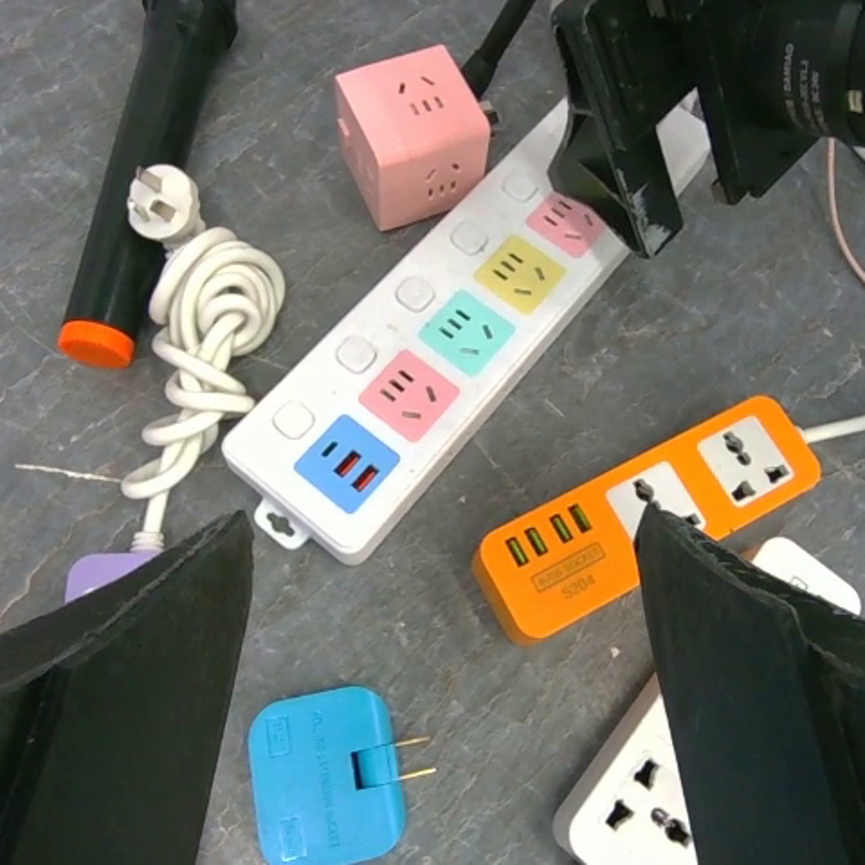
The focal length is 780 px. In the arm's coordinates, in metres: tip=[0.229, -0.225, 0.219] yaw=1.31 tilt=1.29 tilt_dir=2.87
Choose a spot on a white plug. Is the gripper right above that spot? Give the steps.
White plug: at (161, 193)
Where the gripper would land: (426, 668)
Offset right in the image ≈ -0.125 m
Offset up in the image ≈ 0.202 m
Image right, in the arm's axes = (cos(yaw), sin(yaw)) = (cos(1.31), sin(1.31)) = (0.258, 0.966)
Image up, in the arm's axes = (-sin(yaw), cos(yaw)) = (-0.966, 0.258)
Move = offset right × image right + offset up × image up = -0.125 × (0.258, 0.966) + 0.202 × (-0.966, 0.258) = (-0.227, -0.069) m
New position = tip + move = (0.229, -0.225) + (-0.227, -0.069) = (0.002, -0.294) m
Length of the move = √((-0.227)² + (-0.069)²) = 0.237 m
Lined up (within 0.02 m)? 0.237 ≥ 0.02, so no
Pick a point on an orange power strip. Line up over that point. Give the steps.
Orange power strip: at (554, 566)
Where the gripper would land: (426, 668)
Offset right in the image ≈ 0.052 m
Offset up in the image ≈ 0.038 m
Image right, in the arm's axes = (cos(yaw), sin(yaw)) = (cos(1.31), sin(1.31)) = (0.258, 0.966)
Image up, in the arm's axes = (-sin(yaw), cos(yaw)) = (-0.966, 0.258)
Move = offset right × image right + offset up × image up = 0.052 × (0.258, 0.966) + 0.038 × (-0.966, 0.258) = (-0.023, 0.060) m
New position = tip + move = (0.229, -0.225) + (-0.023, 0.060) = (0.206, -0.165) m
Length of the move = √((-0.023)² + 0.060²) = 0.064 m
Lined up already (within 0.02 m)? 0.064 ≥ 0.02, so no
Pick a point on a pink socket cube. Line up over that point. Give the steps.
Pink socket cube: at (409, 112)
Where the gripper would land: (426, 668)
Offset right in the image ≈ -0.012 m
Offset up in the image ≈ 0.248 m
Image right, in the arm's axes = (cos(yaw), sin(yaw)) = (cos(1.31), sin(1.31)) = (0.258, 0.966)
Image up, in the arm's axes = (-sin(yaw), cos(yaw)) = (-0.966, 0.258)
Move = offset right × image right + offset up × image up = -0.012 × (0.258, 0.966) + 0.248 × (-0.966, 0.258) = (-0.243, 0.052) m
New position = tip + move = (0.229, -0.225) + (-0.243, 0.052) = (-0.014, -0.173) m
Length of the move = √((-0.243)² + 0.052²) = 0.249 m
Lined up already (within 0.02 m)? 0.249 ≥ 0.02, so no
